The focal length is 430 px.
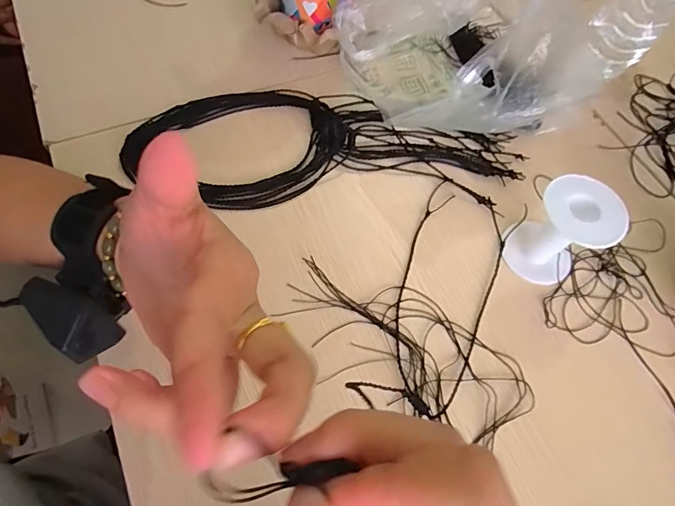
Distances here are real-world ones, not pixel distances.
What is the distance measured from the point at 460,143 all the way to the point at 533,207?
8.8 cm

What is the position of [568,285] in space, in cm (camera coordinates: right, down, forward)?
(18.5, 2.6, 35.3)

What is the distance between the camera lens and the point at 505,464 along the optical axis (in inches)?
11.24

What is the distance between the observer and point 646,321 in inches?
13.73

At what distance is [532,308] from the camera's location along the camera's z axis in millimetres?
340

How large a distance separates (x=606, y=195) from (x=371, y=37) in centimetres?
29.2

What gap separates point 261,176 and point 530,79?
0.729 feet

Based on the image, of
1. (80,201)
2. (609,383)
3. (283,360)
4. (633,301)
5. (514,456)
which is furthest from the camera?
(633,301)

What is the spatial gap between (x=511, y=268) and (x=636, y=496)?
16.8cm

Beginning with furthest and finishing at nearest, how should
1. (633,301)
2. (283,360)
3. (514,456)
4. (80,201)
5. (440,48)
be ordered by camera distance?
(440,48) > (633,301) > (514,456) > (80,201) > (283,360)

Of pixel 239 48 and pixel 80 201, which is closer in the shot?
pixel 80 201

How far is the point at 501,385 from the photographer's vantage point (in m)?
0.308

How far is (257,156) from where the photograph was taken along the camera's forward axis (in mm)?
376

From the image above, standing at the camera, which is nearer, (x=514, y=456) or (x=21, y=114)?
(x=514, y=456)

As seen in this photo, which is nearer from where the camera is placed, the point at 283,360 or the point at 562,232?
the point at 283,360

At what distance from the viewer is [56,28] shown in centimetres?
42.8

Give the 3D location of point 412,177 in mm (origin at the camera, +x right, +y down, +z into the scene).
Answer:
(66, -68, 388)

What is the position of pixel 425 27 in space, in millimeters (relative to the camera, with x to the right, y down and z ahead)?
(83, -215, 413)

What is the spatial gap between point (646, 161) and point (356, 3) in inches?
12.34

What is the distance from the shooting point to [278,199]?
360 mm

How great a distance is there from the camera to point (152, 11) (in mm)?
462

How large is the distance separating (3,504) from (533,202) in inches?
17.04

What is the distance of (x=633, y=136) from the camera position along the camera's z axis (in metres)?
0.440
